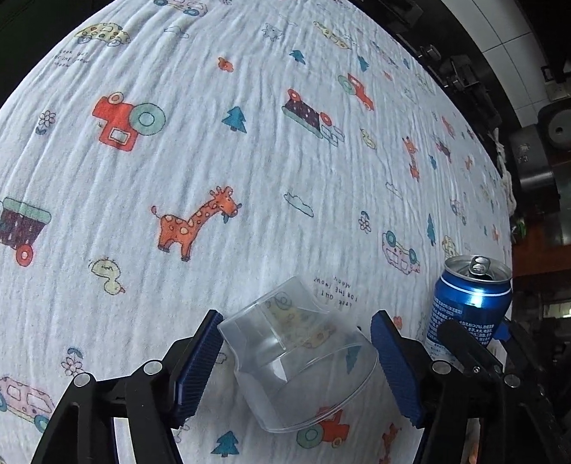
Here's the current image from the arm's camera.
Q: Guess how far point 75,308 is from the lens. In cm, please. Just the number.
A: 8.9
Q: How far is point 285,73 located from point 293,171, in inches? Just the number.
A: 3.4
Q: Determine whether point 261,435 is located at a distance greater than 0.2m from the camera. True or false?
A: false
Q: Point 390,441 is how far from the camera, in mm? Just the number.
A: 164
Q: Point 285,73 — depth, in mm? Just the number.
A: 180
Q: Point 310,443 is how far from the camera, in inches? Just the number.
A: 5.2
